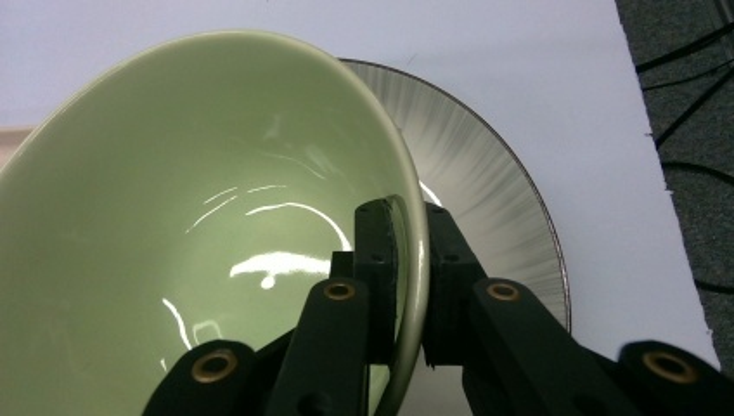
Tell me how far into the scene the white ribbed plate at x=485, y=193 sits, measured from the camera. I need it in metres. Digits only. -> 0.129
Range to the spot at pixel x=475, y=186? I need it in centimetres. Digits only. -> 13.2
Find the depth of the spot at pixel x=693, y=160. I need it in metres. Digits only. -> 0.835
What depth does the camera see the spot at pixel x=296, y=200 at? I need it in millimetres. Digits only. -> 145
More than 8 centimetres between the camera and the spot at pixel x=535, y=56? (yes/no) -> Yes
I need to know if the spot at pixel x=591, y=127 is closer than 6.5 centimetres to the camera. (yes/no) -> No
